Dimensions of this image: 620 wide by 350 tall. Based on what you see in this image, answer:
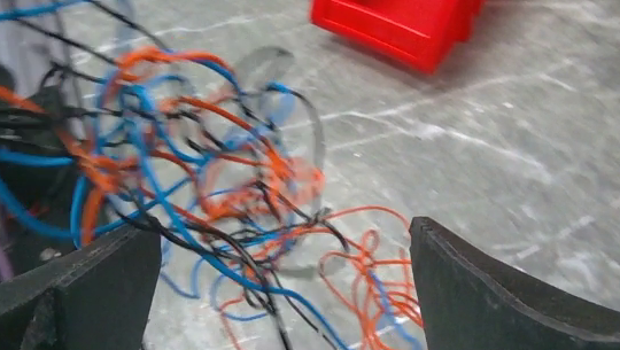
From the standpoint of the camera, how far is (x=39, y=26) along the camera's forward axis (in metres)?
0.55

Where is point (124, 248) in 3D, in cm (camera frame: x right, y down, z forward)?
(-4.4, 1.7, 11.8)

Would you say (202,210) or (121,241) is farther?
(202,210)

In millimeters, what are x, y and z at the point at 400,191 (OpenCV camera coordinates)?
(66, 12, 371)

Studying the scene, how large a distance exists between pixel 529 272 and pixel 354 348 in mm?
125

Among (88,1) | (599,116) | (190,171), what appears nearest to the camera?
(599,116)

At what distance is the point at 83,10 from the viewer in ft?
1.79

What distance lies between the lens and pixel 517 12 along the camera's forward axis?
41.1 cm

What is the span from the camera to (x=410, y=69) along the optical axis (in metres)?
0.41

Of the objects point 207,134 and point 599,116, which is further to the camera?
point 207,134

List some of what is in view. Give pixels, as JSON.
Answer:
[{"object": "cables", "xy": [225, 168]}]

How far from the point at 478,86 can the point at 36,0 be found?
1.662ft

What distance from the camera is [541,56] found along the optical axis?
1.276 ft

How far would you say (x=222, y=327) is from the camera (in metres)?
0.36

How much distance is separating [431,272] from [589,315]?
0.05 metres

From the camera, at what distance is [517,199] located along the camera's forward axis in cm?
34.8

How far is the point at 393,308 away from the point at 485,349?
258 millimetres

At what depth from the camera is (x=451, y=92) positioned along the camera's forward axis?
1.294 feet
